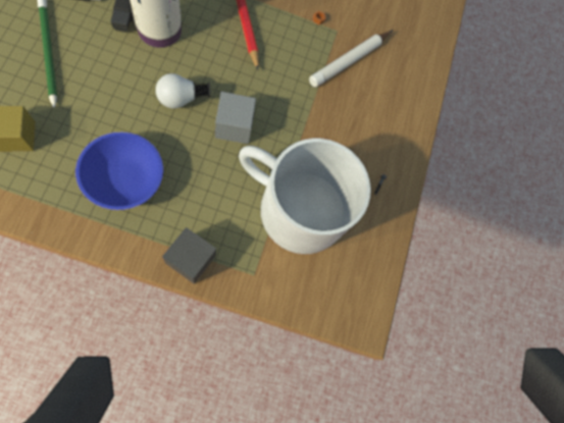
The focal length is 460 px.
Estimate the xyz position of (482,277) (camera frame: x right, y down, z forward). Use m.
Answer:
(0.508, 0.168, 1.158)

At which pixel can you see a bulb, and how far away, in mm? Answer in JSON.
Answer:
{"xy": [180, 91], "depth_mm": 464}

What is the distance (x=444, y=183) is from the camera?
122.0cm

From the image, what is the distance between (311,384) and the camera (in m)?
1.020

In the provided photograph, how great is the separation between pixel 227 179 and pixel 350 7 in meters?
0.271

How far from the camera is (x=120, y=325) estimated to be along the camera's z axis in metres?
0.998

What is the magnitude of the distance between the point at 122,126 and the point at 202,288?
18.6 centimetres

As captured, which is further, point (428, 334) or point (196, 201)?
point (428, 334)

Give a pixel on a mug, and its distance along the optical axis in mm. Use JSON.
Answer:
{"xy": [310, 193], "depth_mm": 481}

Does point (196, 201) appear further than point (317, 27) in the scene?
No

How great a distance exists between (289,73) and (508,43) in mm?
1156

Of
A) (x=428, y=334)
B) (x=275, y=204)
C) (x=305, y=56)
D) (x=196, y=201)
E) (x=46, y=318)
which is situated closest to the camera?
(x=275, y=204)

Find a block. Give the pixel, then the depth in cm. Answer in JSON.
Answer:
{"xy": [235, 117], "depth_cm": 45.9}

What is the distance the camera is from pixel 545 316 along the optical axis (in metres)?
1.152

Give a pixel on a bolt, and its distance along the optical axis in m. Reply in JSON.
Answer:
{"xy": [379, 183], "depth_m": 0.496}

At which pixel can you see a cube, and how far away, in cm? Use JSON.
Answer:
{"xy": [190, 255], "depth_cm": 41.3}

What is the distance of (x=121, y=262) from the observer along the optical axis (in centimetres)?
43.7

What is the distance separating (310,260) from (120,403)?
70.3 cm

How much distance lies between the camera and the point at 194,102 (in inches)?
19.54

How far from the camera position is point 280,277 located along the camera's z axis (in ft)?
1.492

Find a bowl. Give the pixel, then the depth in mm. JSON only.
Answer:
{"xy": [118, 170], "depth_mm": 458}

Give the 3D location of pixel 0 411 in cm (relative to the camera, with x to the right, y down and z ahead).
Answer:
(-56.2, 39.9, 91.8)

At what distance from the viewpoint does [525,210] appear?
4.048ft
